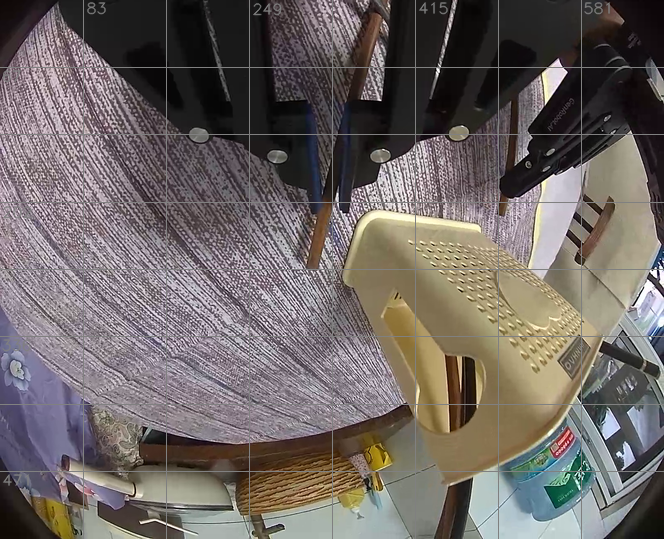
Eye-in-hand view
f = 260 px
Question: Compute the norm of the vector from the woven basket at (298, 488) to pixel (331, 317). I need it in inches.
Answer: 20.5

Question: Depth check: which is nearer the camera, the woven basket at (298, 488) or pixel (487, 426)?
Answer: pixel (487, 426)

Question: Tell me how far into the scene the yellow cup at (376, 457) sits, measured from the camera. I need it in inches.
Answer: 29.1

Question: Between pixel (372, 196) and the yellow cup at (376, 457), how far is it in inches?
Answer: 37.3

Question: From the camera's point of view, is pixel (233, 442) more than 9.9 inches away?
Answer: yes

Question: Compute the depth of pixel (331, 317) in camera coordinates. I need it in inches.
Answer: 8.4

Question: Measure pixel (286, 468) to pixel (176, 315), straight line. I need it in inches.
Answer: 21.8

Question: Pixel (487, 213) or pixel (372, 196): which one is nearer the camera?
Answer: pixel (372, 196)

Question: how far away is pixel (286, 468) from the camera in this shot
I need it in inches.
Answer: 18.8

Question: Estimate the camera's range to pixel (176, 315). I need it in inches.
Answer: 6.2

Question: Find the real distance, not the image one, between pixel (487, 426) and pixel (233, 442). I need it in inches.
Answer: 16.9

